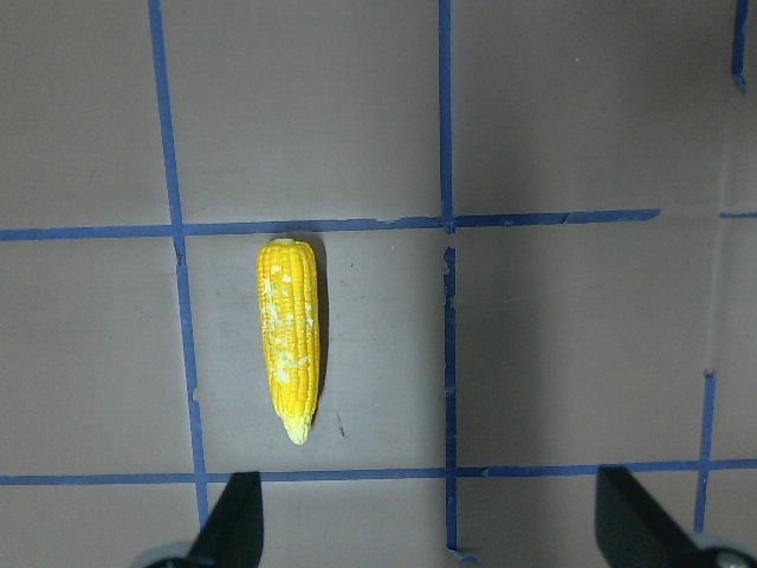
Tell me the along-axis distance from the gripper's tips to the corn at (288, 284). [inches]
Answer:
11.1
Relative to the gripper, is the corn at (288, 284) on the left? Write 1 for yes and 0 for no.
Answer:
1
